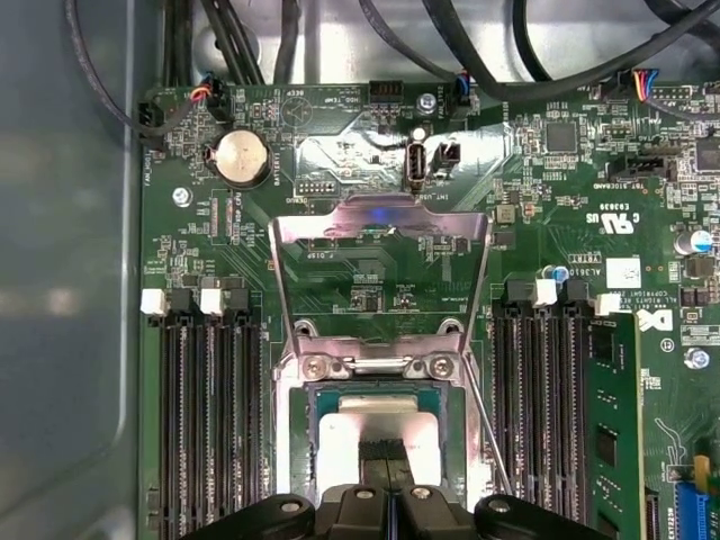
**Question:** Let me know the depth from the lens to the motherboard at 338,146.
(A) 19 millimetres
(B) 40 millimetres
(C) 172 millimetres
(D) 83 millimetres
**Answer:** (C)

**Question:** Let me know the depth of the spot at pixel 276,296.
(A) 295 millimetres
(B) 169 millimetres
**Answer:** (B)

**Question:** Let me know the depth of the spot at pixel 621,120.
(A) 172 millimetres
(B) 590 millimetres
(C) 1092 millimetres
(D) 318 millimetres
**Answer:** (A)

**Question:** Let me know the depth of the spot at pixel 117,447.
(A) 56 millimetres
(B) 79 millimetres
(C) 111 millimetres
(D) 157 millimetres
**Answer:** (D)

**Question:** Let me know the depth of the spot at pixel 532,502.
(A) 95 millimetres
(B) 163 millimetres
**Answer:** (B)

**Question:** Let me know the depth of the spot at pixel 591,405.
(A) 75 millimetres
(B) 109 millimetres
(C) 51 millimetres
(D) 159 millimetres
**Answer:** (D)

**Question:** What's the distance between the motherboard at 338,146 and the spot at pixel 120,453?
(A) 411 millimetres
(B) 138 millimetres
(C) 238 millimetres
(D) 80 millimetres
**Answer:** (B)

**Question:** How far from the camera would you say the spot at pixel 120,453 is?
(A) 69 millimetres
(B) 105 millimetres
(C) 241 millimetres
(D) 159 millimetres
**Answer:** (D)

